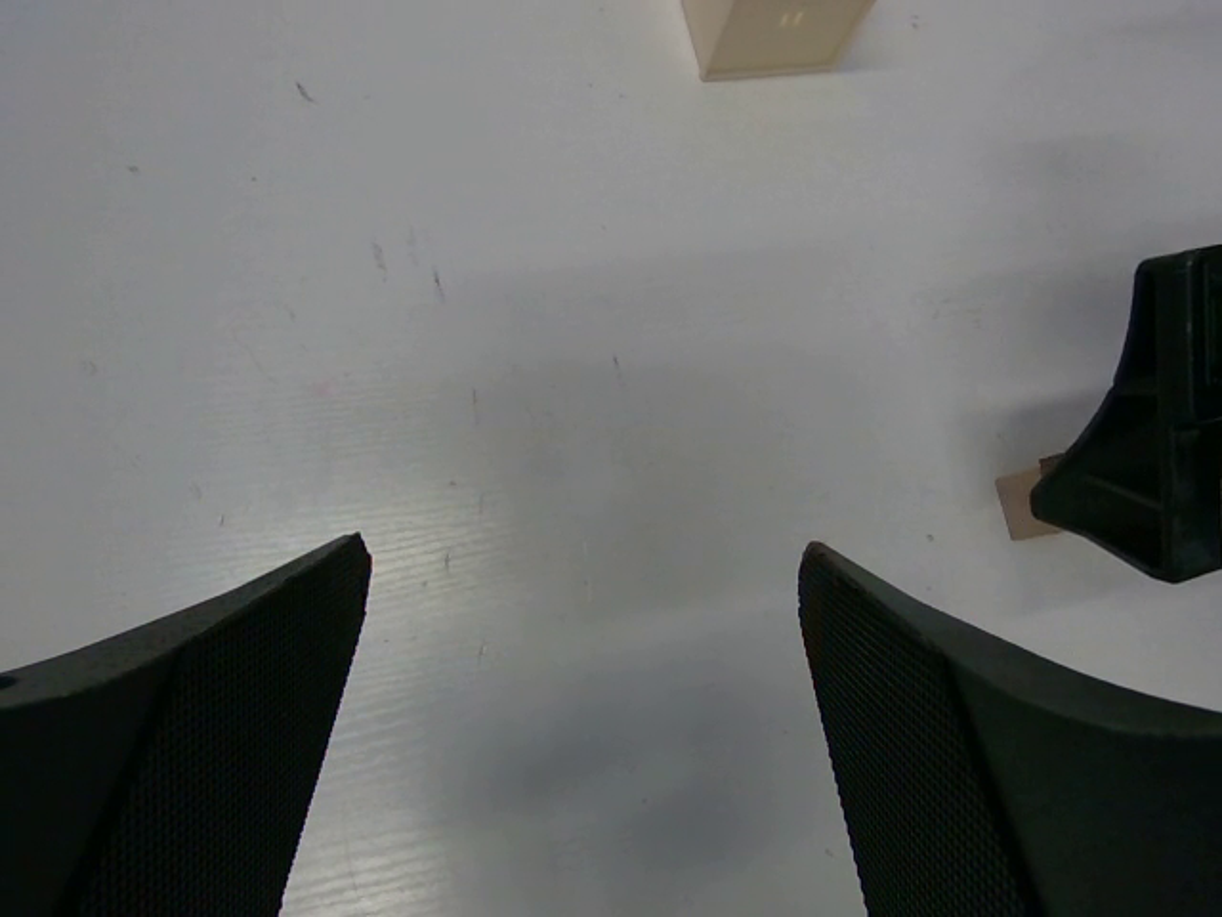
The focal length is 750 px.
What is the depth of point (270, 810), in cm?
10.8
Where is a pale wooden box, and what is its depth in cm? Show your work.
Position in the image: (774, 29)
Opposite edges: (690, 41), (848, 41)
Apparent span = 848 - 690 = 158 px
Physical span ≈ 7.8 cm
Depth = focal length × physical span / apparent span = 750 × 7.8 / 158 = 37.0 cm
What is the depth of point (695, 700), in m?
0.308
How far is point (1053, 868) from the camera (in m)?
0.065
